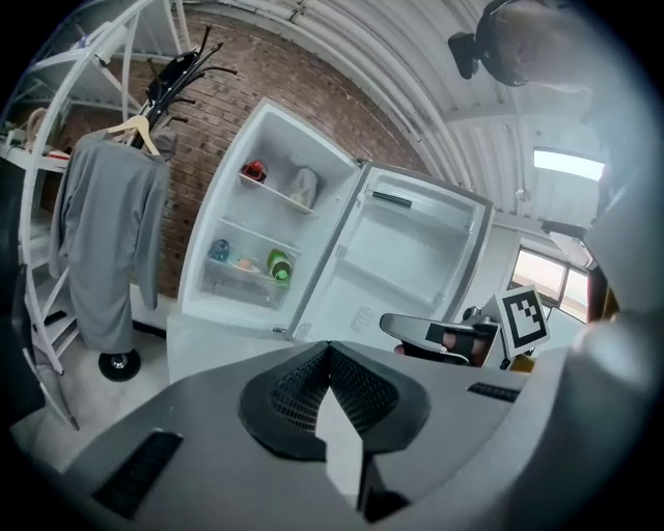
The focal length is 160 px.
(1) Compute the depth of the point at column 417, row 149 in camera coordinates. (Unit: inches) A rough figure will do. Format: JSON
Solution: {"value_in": 55}
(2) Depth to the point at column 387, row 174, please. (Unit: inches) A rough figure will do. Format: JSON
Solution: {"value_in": 20}
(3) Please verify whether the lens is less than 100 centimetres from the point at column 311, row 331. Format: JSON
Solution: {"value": true}
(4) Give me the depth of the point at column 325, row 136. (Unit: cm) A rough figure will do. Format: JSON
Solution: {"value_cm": 50}
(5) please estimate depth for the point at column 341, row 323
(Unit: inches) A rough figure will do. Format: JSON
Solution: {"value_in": 21}
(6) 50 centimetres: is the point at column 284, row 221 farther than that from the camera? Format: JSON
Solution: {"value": true}
